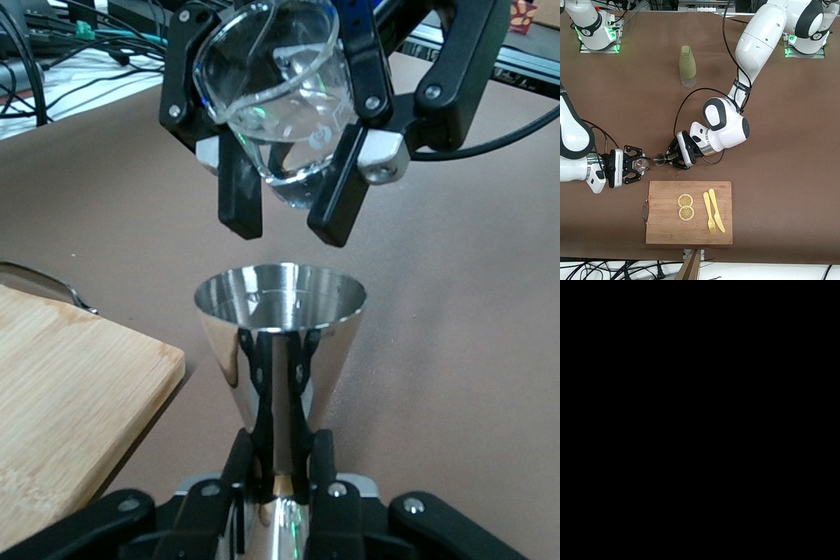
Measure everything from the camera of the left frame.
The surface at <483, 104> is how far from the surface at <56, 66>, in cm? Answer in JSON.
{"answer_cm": 70.8}

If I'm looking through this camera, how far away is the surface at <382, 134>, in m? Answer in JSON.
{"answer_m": 0.167}

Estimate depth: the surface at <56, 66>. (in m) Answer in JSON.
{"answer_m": 0.627}

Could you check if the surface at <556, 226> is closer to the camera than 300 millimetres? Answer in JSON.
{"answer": false}

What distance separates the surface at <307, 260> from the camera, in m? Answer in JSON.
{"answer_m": 0.360}

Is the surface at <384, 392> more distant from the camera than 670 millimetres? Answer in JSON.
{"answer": false}

